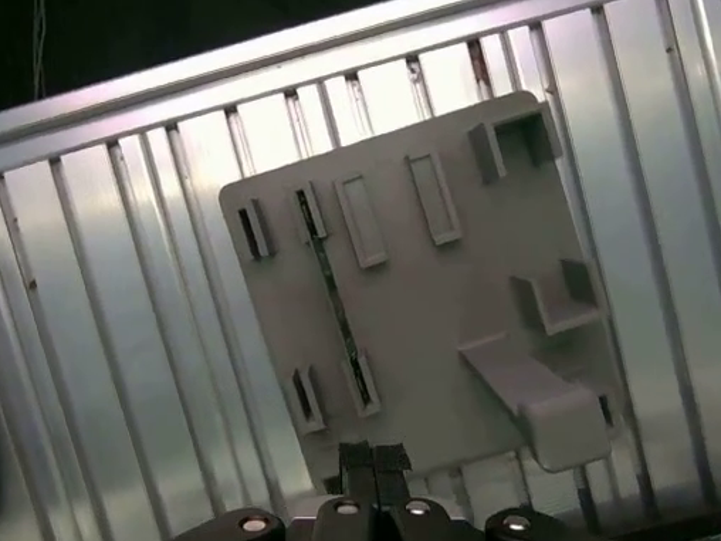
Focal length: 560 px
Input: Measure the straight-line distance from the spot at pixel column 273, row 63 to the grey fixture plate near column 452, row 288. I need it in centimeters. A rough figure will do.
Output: 18 centimeters
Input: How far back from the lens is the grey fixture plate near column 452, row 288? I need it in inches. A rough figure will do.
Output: 14 inches
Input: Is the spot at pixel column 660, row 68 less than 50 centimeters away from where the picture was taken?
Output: yep
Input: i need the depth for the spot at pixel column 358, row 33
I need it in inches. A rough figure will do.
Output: 14 inches
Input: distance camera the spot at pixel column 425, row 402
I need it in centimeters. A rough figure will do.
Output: 36 centimeters
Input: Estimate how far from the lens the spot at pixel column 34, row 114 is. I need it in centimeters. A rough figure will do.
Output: 35 centimeters
